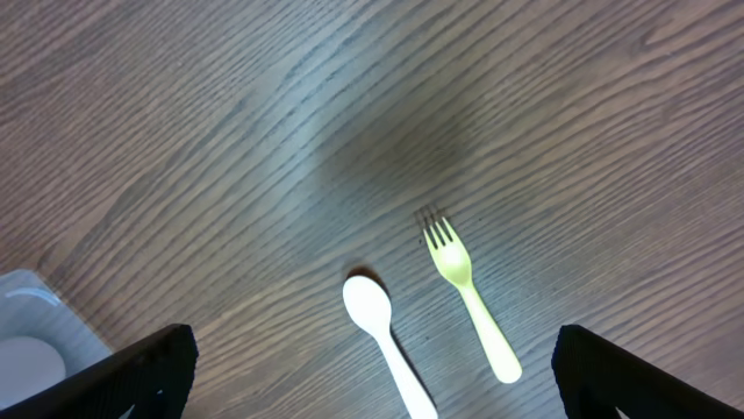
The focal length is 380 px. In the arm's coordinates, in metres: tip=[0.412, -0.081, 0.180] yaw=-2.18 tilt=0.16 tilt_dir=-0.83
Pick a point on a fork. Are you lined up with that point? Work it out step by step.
Fork: pixel (450, 256)
Where the gripper would land: (361, 187)
Offset right in the image ≈ 0.066 m
Offset up in the image ≈ -0.051 m
Image right, in the arm's axes = (cos(yaw), sin(yaw)) = (cos(-2.18), sin(-2.18)) = (-0.572, -0.820)
Image up, in the arm's axes = (-sin(yaw), cos(yaw)) = (0.820, -0.572)
Move = offset right · image right + offset up · image up = 0.066 · (-0.572, -0.820) + (-0.051) · (0.820, -0.572) = (-0.080, -0.025) m
Target = tip + move = (0.412, -0.081) + (-0.080, -0.025) = (0.332, -0.106) m
Distance to move = √((-0.080)² + (-0.025)²) = 0.084 m
Lined up (within 0.02 m)? 0.084 ≥ 0.02, so no
